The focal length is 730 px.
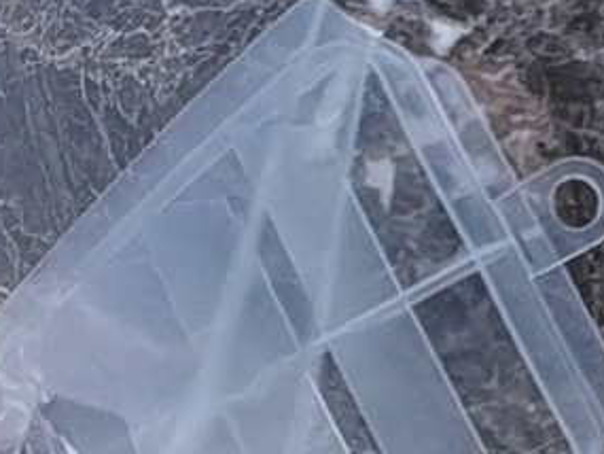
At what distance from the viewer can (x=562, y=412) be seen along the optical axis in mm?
93

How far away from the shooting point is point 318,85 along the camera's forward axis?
11.2cm

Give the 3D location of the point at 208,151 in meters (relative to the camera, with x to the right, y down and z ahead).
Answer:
(-0.017, -0.013, 0.131)

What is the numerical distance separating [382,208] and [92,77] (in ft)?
0.263

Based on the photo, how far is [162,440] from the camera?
0.504ft

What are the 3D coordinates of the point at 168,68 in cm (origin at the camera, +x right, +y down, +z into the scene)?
(-2.6, -3.0, 13.6)

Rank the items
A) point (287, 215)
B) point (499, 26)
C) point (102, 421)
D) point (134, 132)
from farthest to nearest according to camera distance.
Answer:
point (102, 421)
point (134, 132)
point (287, 215)
point (499, 26)

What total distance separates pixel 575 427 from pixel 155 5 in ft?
0.350

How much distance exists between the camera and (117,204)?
152mm

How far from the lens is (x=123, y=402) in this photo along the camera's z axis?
16.1 centimetres

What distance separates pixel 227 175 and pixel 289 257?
0.019 meters

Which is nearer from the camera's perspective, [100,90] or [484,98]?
[484,98]

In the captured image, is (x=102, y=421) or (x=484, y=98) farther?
(x=102, y=421)

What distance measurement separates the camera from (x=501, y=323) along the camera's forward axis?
0.097 meters

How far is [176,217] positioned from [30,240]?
63mm

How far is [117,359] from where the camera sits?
6.31 inches

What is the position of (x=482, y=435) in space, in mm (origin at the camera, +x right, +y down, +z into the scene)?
(25, 31, 101)

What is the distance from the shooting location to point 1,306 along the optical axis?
0.199 meters

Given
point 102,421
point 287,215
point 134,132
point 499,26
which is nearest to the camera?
point 499,26

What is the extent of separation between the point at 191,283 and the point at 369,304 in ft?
0.138

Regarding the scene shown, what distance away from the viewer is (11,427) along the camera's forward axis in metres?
0.204

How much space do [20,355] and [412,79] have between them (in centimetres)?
14.5

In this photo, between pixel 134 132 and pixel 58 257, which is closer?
pixel 134 132
